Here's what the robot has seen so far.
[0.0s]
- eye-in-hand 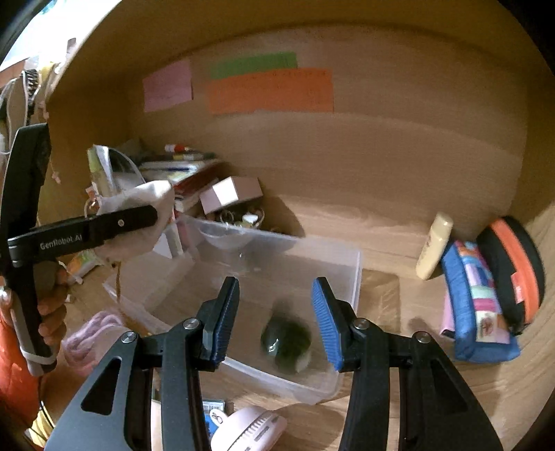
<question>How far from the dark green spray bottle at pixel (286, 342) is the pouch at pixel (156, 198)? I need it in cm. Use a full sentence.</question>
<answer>The Euclidean distance from the pouch at pixel (156, 198) to the dark green spray bottle at pixel (286, 342) measures 19.6 centimeters.</answer>
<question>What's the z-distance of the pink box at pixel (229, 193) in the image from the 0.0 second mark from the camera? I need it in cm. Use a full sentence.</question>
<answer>The depth of the pink box at pixel (229, 193) in the image from the 0.0 second mark is 29.3 centimeters.</answer>
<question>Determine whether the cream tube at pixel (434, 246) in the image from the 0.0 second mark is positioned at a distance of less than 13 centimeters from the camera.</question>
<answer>No.</answer>
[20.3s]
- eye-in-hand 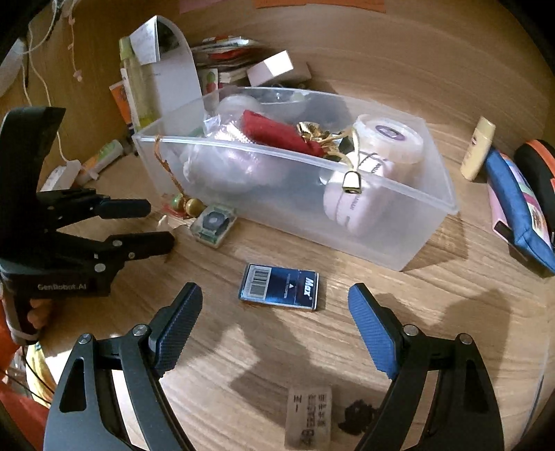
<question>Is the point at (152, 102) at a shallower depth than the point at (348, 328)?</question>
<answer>No.</answer>
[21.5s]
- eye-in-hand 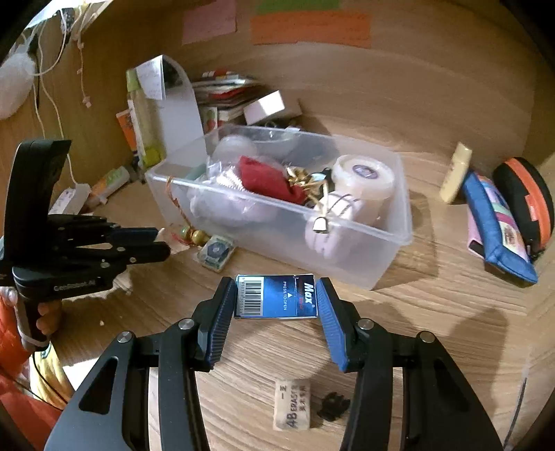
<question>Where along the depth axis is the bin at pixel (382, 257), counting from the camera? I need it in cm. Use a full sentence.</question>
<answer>The scene depth at the bin at pixel (382, 257) is 14.5 centimeters.</answer>
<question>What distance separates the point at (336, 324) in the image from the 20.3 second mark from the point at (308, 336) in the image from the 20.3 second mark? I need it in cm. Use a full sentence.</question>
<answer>The point at (308, 336) in the image from the 20.3 second mark lies at a distance from the point at (336, 324) in the image from the 20.3 second mark of about 2.0 centimeters.</answer>
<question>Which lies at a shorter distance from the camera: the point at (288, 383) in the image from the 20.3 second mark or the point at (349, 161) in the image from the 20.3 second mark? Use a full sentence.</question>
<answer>Comparing how far the point at (288, 383) in the image from the 20.3 second mark and the point at (349, 161) in the image from the 20.3 second mark are from the camera, the nearer is the point at (288, 383) in the image from the 20.3 second mark.</answer>
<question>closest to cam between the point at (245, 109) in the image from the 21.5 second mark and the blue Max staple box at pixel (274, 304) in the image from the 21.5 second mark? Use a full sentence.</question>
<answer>When the point at (245, 109) in the image from the 21.5 second mark and the blue Max staple box at pixel (274, 304) in the image from the 21.5 second mark are compared by distance to the camera, the closer is the blue Max staple box at pixel (274, 304) in the image from the 21.5 second mark.</answer>
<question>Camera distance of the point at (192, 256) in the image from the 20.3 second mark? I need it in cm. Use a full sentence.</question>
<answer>By my estimate, the point at (192, 256) in the image from the 20.3 second mark is 16.2 centimeters from the camera.</answer>
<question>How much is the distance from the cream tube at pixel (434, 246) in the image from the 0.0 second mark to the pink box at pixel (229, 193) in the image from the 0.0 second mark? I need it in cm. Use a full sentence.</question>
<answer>The cream tube at pixel (434, 246) in the image from the 0.0 second mark and the pink box at pixel (229, 193) in the image from the 0.0 second mark sit about 29.6 centimeters from each other.</answer>
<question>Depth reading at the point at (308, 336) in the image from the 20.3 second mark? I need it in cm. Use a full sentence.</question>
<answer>The image puts the point at (308, 336) in the image from the 20.3 second mark at a depth of 11.9 centimeters.</answer>
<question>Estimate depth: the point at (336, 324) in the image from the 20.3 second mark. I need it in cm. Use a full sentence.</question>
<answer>From the lens, the point at (336, 324) in the image from the 20.3 second mark is about 12.3 centimeters away.</answer>
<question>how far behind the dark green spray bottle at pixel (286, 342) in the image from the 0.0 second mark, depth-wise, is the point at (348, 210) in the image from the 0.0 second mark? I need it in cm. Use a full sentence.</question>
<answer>From the viewpoint, the point at (348, 210) in the image from the 0.0 second mark is farther than the dark green spray bottle at pixel (286, 342) in the image from the 0.0 second mark by approximately 10.0 centimeters.</answer>
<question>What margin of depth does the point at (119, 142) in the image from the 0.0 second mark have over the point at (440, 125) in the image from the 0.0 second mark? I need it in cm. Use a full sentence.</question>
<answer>Depth-wise, the point at (119, 142) in the image from the 0.0 second mark exceeds the point at (440, 125) in the image from the 0.0 second mark by 19.5 centimeters.</answer>
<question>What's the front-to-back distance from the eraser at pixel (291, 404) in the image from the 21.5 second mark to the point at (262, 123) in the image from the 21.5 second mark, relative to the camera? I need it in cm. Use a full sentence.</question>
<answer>Relative to the eraser at pixel (291, 404) in the image from the 21.5 second mark, the point at (262, 123) in the image from the 21.5 second mark is further back by 21.2 centimeters.</answer>
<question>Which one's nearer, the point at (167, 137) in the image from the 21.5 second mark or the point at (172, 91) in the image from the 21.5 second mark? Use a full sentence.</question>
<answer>When the point at (167, 137) in the image from the 21.5 second mark and the point at (172, 91) in the image from the 21.5 second mark are compared by distance to the camera, the closer is the point at (172, 91) in the image from the 21.5 second mark.</answer>
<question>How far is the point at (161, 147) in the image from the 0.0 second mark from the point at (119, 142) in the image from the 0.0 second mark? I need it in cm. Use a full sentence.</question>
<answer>From the point at (161, 147) in the image from the 0.0 second mark to the point at (119, 142) in the image from the 0.0 second mark it is 13.4 centimeters.</answer>
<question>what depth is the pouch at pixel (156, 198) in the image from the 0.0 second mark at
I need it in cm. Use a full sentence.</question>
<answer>The range from the camera to the pouch at pixel (156, 198) in the image from the 0.0 second mark is 16.3 centimeters.</answer>
